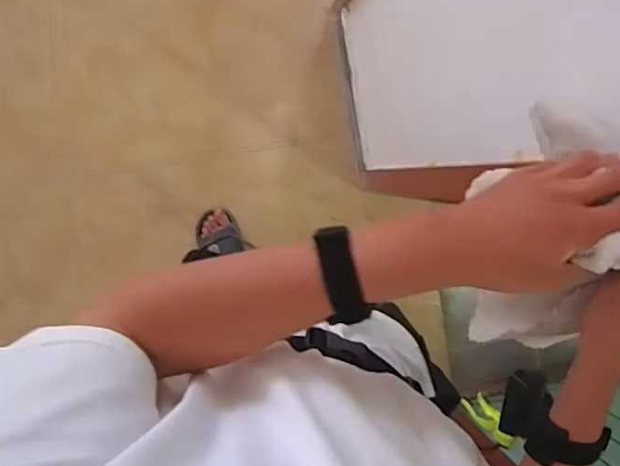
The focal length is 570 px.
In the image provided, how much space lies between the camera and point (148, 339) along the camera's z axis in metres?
0.368

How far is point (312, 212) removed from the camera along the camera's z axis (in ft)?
4.534

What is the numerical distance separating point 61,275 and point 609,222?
1.391 metres

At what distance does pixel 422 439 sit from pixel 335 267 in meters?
0.132

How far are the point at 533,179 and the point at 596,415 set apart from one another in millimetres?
196

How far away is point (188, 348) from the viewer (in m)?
0.375

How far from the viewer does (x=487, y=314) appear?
19.97 inches

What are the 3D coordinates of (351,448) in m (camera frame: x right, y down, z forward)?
(0.020, 0.127, 0.319)

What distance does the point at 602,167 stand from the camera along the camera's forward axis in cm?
35.4

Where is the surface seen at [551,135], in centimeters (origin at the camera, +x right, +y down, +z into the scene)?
(20.8, -8.2, 45.5)

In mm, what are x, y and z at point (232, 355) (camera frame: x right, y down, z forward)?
(-55, 85, 386)

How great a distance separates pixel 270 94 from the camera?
1.397m

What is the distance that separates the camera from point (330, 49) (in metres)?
1.387

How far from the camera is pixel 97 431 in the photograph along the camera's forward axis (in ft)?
0.867

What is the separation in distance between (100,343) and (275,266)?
122 millimetres

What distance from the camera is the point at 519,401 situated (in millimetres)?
453
